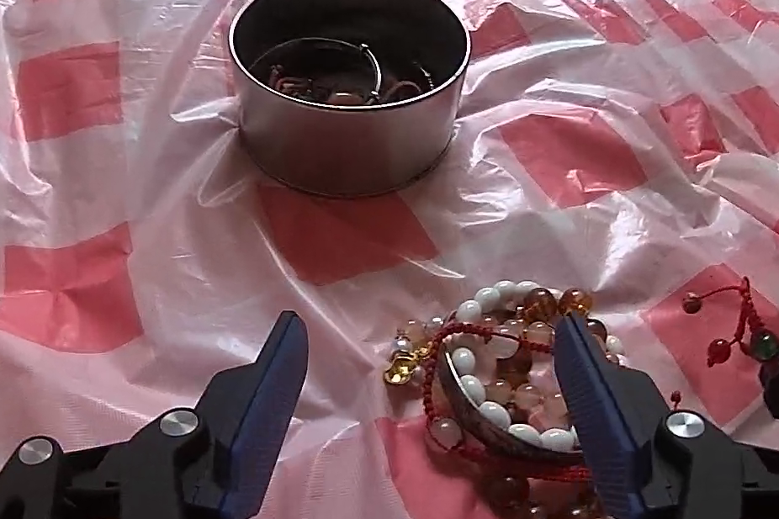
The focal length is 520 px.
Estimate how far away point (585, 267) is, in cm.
18.9
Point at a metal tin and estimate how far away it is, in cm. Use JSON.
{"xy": [325, 150], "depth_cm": 18.3}
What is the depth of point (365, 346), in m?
0.153
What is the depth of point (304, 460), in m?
0.117
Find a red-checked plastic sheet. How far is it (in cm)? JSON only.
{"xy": [17, 222], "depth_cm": 15.2}
